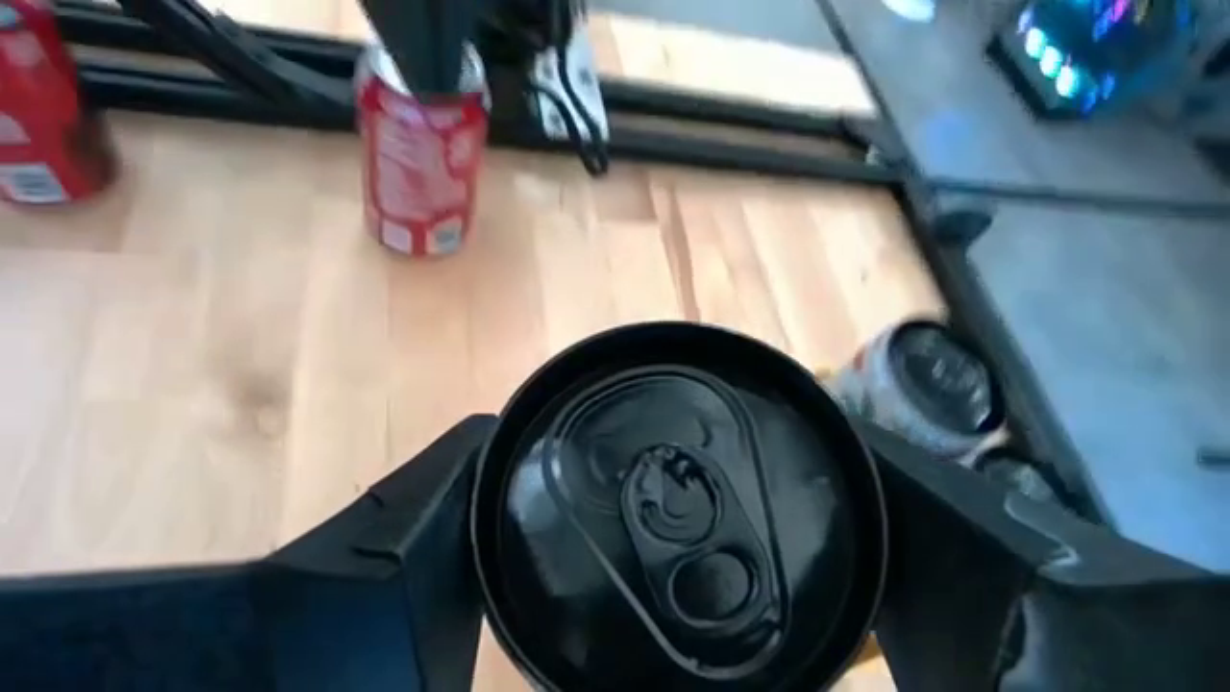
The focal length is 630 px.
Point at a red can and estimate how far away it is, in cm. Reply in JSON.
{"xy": [425, 135], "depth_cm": 31.2}
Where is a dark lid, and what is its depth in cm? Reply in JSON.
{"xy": [681, 506], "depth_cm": 8.2}
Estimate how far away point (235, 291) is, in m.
0.35
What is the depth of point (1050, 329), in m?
1.98
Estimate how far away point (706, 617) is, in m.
0.08
